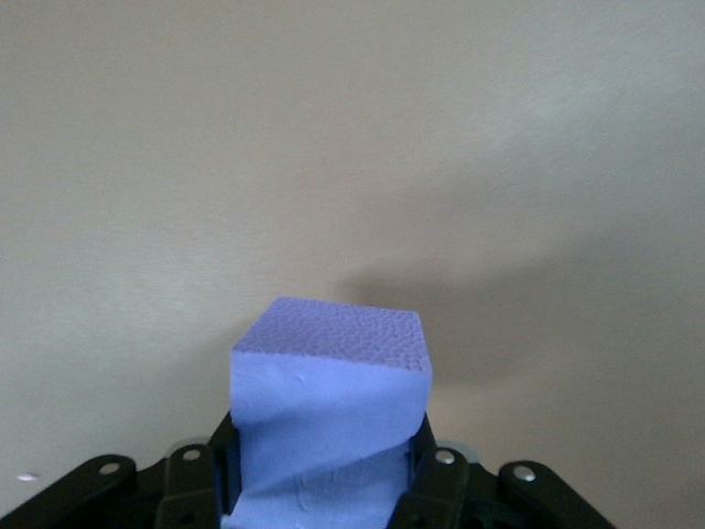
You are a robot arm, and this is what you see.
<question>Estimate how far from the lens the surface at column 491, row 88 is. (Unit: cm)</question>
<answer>About 23.1 centimetres.</answer>
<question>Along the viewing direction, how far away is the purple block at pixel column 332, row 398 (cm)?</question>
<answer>About 12.1 centimetres.</answer>
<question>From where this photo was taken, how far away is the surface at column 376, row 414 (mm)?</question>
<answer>About 122 millimetres.</answer>
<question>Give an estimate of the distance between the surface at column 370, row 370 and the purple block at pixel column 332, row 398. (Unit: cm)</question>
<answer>About 1.4 centimetres.</answer>
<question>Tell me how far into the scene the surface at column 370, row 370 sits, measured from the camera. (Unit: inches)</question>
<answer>About 4.7 inches.</answer>
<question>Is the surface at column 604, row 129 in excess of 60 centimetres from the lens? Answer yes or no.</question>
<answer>No.</answer>
